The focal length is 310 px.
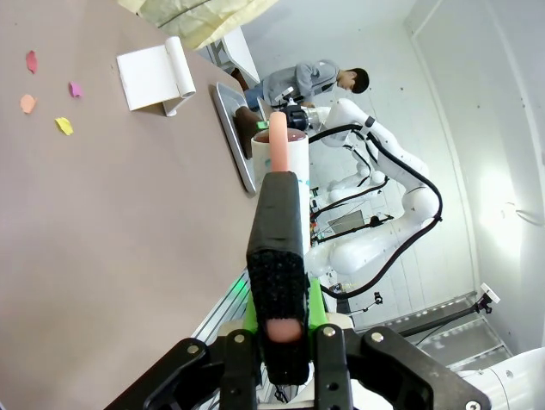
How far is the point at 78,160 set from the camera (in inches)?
12.32

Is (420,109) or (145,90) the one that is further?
(420,109)

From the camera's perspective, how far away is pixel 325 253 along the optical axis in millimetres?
1128

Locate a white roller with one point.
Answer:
(303, 181)

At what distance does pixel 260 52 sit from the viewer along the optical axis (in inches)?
168.71

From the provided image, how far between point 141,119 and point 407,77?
4340 millimetres

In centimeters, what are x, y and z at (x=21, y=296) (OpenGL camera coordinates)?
(-21.6, -7.5, -19.6)

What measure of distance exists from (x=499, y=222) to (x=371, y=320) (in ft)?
7.897

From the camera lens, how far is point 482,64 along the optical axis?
226.6 cm

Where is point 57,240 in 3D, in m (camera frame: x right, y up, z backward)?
(-0.214, -0.033, -0.256)

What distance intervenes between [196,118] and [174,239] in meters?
0.348

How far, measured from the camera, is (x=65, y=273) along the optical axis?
25.4cm

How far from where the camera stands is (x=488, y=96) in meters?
2.379

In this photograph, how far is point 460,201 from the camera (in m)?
3.847

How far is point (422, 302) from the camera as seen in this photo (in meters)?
4.105

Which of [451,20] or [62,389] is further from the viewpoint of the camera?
[451,20]

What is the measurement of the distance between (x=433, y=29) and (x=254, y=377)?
13.578ft
